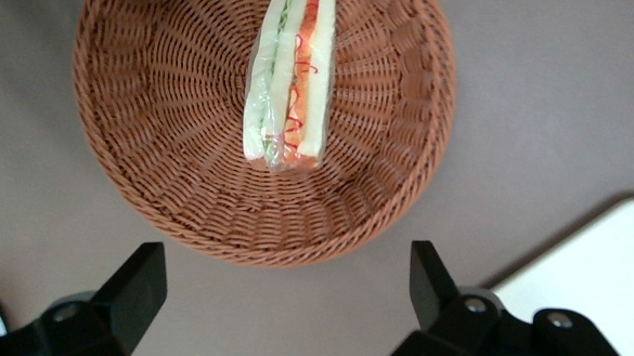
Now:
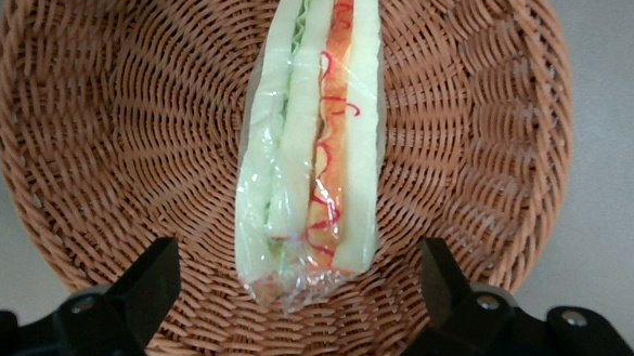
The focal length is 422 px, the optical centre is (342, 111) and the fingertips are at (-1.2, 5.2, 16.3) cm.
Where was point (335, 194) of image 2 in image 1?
[300, 114]
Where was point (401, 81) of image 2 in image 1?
[352, 56]
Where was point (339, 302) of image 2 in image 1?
[307, 210]
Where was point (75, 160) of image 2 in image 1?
[124, 106]
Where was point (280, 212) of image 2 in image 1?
[269, 119]
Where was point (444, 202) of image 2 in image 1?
[381, 142]
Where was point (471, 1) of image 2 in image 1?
[396, 5]
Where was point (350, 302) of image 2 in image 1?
[315, 211]
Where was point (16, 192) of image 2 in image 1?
[88, 125]
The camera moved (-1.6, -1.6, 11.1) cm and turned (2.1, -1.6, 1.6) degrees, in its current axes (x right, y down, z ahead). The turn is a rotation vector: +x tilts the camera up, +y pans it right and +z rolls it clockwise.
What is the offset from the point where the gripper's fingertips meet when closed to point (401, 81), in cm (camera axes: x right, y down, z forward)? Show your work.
In image 1: (352, 56)
Lens distortion: small
Corrected for the turn = (352, 56) rotated by (-2.1, 1.6, -1.6) degrees = (362, 71)
Parallax in x = 362 - 401 = -39 px
Pixels from centre = 362 - 342 = 20 px
Depth = (focal length · move right - pixels from centre · move ahead) / parallax = (422 · (-1.6) - 20 · 11.1) / (-39) = (-675.2 - 222) / (-39) = -897.2 / (-39) = 23.0 cm
Right of the camera = (x - centre x) · depth / focal length = (401 - 342) · 23.0 / 422 = 3.2 cm
Down from the camera = (y - centre y) · depth / focal length = (81 - 111) · 23.0 / 422 = -1.6 cm
From the fingertips = (right, down, depth) - fingertips = (3.2, -1.6, 23.0) - (-1.2, 5.2, 16.3) = (4.4, -6.8, 6.7) cm
Between the fingers? no
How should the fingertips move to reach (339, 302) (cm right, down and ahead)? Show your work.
In image 1: (307, 210)
Lens distortion: small
Corrected for the turn = (307, 210) rotated by (-2.1, 1.6, -1.6) degrees = (322, 227)
Parallax in y = 227 - 302 = -75 px
Pixels from centre = 227 - 111 = 116 px
Depth = (focal length · move down - pixels from centre · move ahead) / parallax = (422 · (-1.6) - 116 · 11.1) / (-75) = (-675.2 - 1287.6) / (-75) = -1962.8 / (-75) = 26.2 cm
Right of the camera = (x - centre x) · depth / focal length = (339 - 342) · 26.2 / 422 = -0.2 cm
Down from the camera = (y - centre y) · depth / focal length = (302 - 111) · 26.2 / 422 = 11.9 cm
From the fingertips = (right, down, depth) - fingertips = (-0.2, 11.9, 26.2) - (-1.2, 5.2, 16.3) = (1.0, 6.7, 9.9) cm
Between the fingers? no
